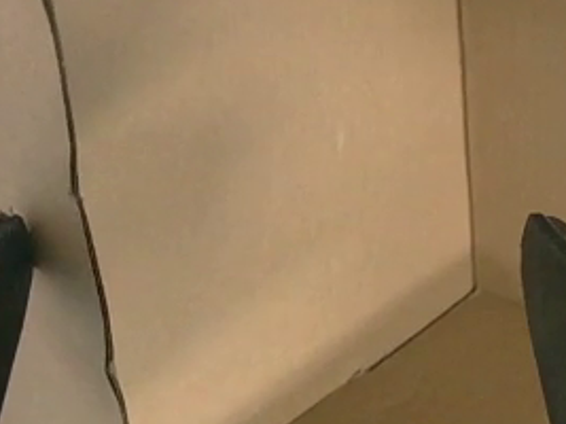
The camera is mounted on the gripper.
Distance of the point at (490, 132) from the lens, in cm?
30.3 centimetres
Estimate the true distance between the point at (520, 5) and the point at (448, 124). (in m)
0.047 metres
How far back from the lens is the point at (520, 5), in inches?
10.8 inches
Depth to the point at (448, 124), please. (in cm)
30.1 centimetres
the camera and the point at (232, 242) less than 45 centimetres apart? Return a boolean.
true
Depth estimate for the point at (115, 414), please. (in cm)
16.2 centimetres
